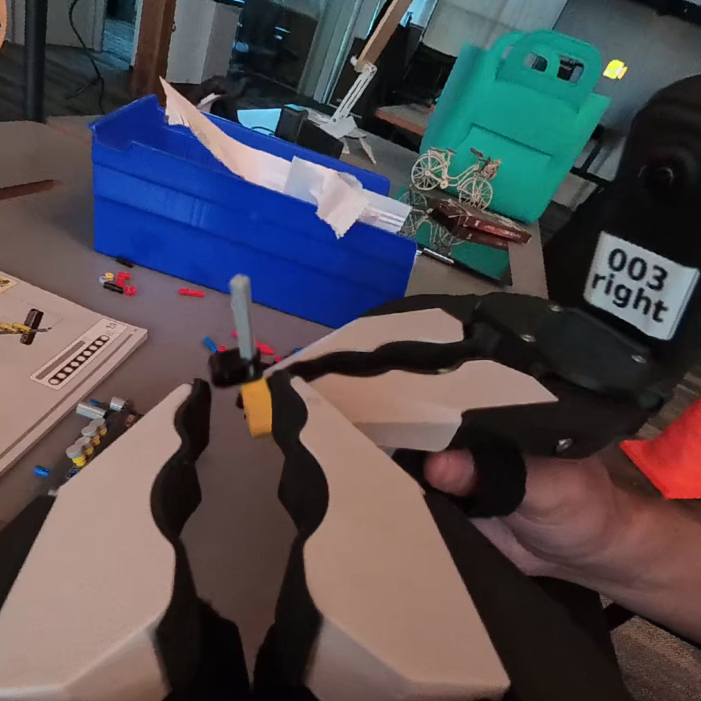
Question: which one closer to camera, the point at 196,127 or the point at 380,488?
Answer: The point at 380,488.

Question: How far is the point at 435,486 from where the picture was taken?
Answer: Approx. 18.5 centimetres.

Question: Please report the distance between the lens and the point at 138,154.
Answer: Approx. 42.2 centimetres.

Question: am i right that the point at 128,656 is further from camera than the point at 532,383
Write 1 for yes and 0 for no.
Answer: 0

